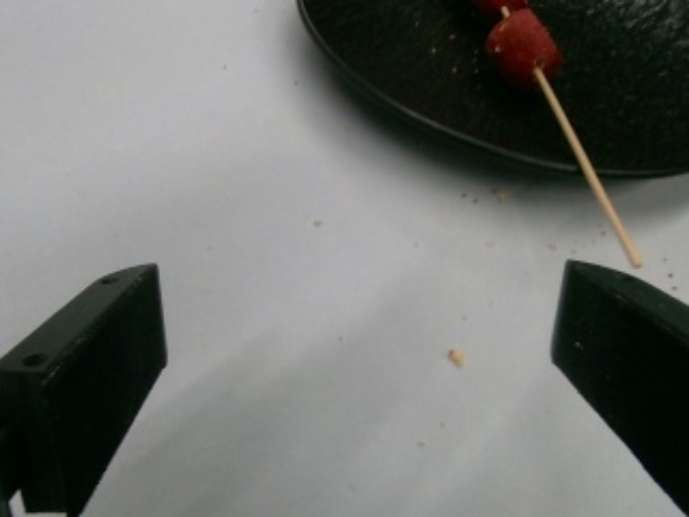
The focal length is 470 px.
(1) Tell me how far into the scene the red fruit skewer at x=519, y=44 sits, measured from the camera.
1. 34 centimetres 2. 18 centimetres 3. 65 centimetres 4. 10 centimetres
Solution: 2
